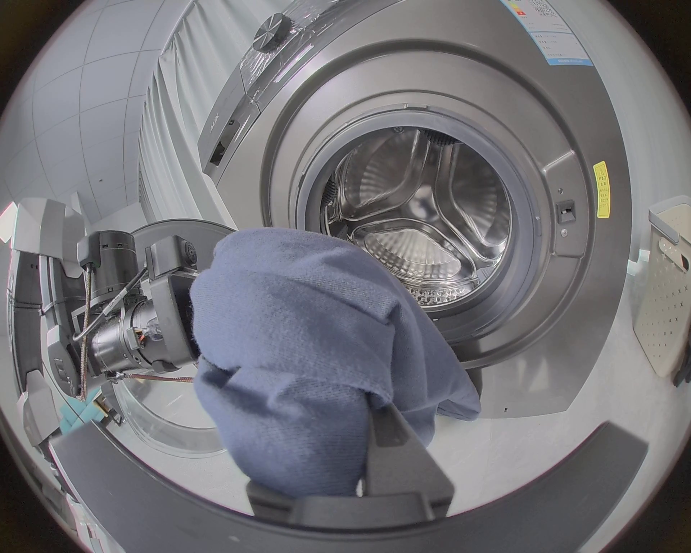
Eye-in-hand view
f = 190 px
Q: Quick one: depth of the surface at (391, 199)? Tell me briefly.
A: It's roughly 46.7 cm from the lens.
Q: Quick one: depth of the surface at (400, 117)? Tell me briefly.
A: It's roughly 14.2 cm from the lens.
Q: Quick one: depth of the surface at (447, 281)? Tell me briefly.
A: It's roughly 50.1 cm from the lens.
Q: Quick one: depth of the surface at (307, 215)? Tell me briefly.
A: It's roughly 26.8 cm from the lens.
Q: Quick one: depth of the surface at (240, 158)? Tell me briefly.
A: It's roughly 25.0 cm from the lens.
